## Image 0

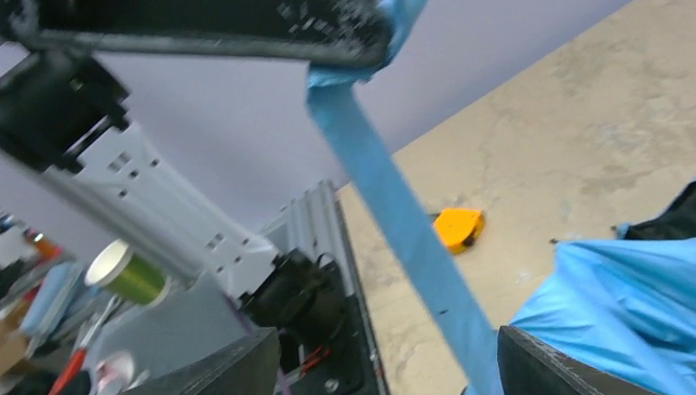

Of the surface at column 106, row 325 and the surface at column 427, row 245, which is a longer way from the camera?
the surface at column 106, row 325

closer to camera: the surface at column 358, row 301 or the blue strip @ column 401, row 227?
the blue strip @ column 401, row 227

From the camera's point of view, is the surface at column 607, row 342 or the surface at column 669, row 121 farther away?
the surface at column 669, row 121

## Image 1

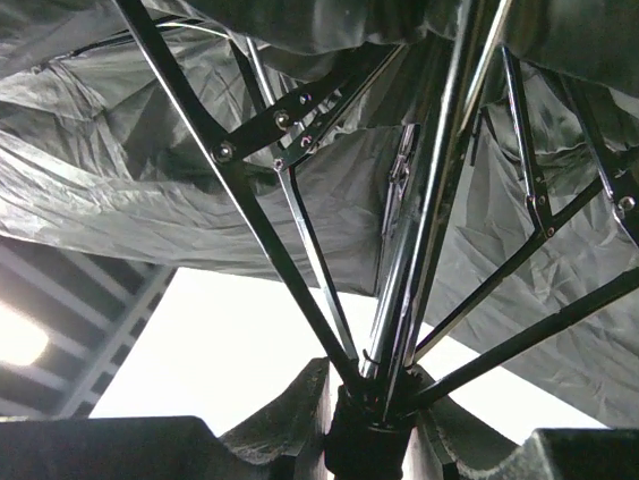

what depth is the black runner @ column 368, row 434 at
roughly 109 millimetres

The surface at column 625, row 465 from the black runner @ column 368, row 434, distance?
roughly 83 millimetres

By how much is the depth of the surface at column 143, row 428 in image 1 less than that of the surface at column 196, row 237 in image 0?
401 millimetres

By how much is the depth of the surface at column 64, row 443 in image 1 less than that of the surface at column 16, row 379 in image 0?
2414 millimetres

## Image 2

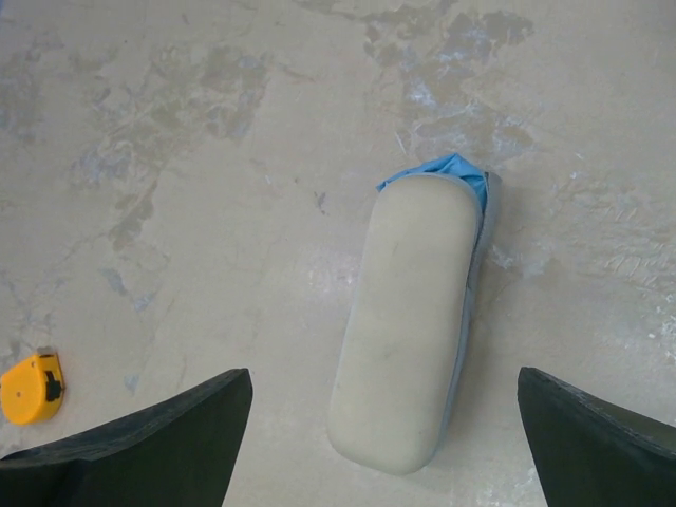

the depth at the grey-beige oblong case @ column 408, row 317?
roughly 261 millimetres

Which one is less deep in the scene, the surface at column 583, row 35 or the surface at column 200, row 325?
the surface at column 583, row 35

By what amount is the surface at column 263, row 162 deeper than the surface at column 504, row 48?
roughly 75 millimetres

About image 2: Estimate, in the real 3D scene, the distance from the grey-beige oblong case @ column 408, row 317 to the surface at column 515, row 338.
roughly 80 millimetres

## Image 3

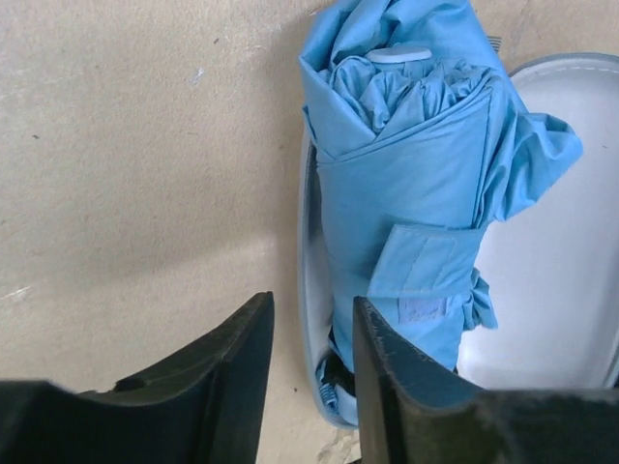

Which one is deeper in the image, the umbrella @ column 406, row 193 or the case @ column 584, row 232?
the case

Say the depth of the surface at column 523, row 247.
roughly 244 millimetres

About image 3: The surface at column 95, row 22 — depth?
roughly 152 millimetres

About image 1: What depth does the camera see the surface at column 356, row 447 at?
roughly 109 millimetres

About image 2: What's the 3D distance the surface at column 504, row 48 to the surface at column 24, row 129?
roughly 500 millimetres

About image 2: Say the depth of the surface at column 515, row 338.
roughly 285 millimetres

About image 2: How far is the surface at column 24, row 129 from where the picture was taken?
roughly 529 millimetres

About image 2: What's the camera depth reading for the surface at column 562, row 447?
roughly 99 millimetres

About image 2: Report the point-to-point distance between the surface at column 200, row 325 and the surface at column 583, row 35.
roughly 361 millimetres

